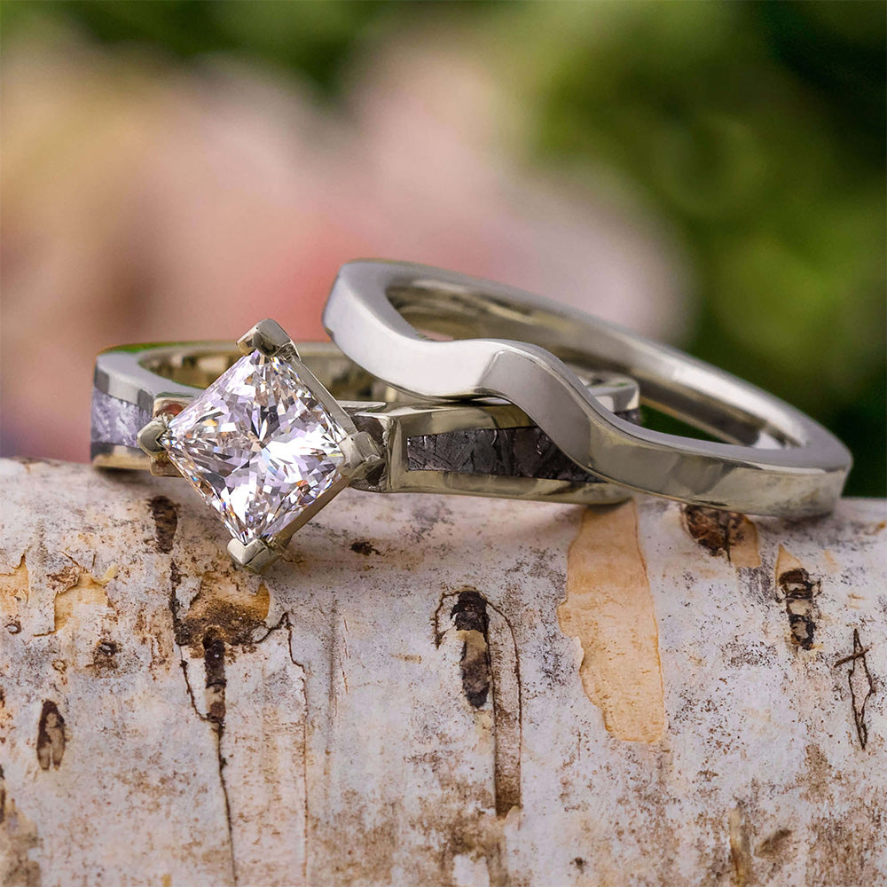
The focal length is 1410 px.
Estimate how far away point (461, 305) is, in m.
0.068
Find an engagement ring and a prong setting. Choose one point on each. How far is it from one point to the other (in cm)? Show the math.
Engagement ring: at (317, 435), depth ~ 5.1 cm
Prong setting: at (268, 341), depth ~ 5.2 cm
Offset in the image plane ~ 0.4 cm
Depth offset = 5.2 - 5.1 = 0.1 cm
Total distance = sqrt(offset in the image plane**2 + depth offset**2) = sqrt(0.4**2 + 0.1**2) = 0.4 cm
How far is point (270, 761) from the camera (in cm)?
4.6
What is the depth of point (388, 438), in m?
0.051
